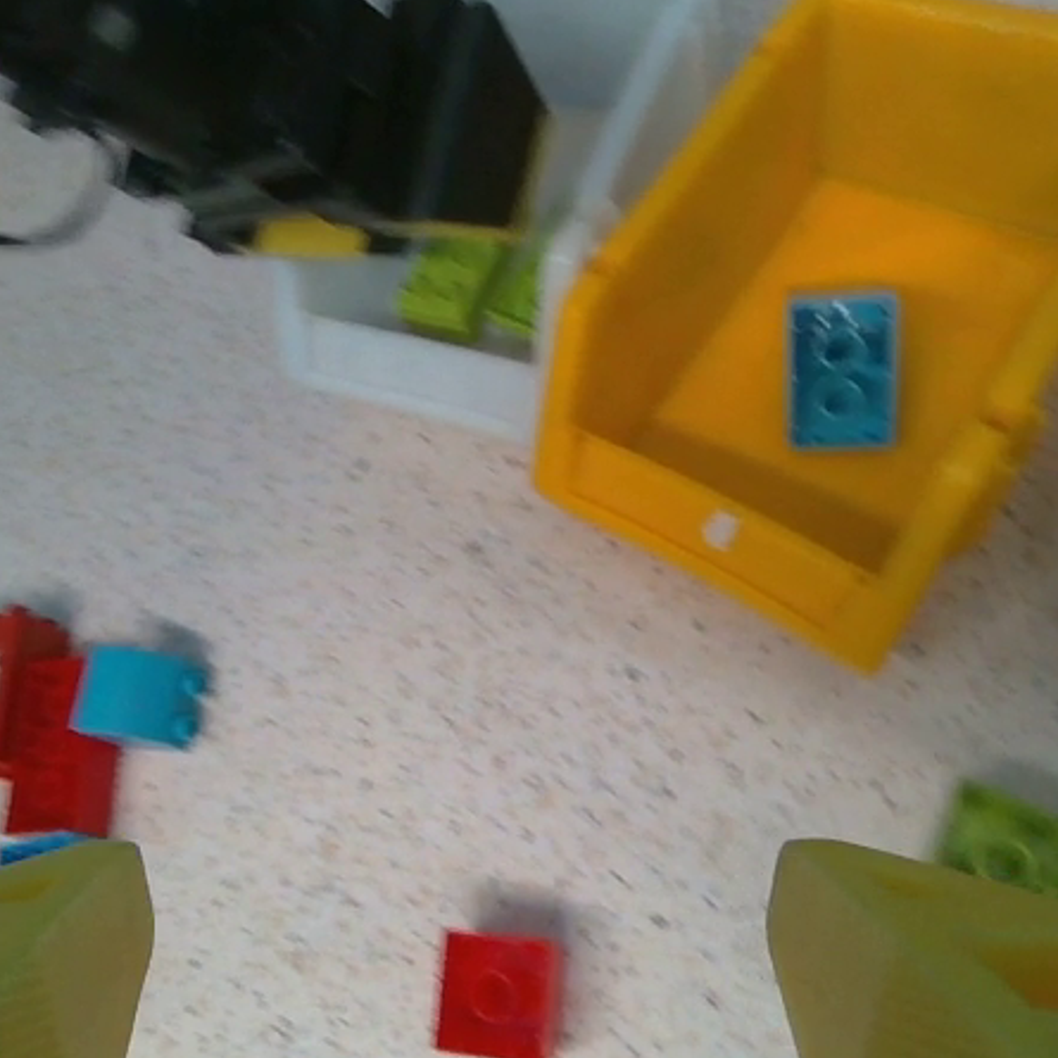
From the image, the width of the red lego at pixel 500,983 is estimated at 33 mm.
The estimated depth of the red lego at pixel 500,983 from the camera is 255 mm.
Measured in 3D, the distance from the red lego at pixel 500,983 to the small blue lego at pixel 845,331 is 218 mm.
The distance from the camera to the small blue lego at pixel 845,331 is 287 mm.
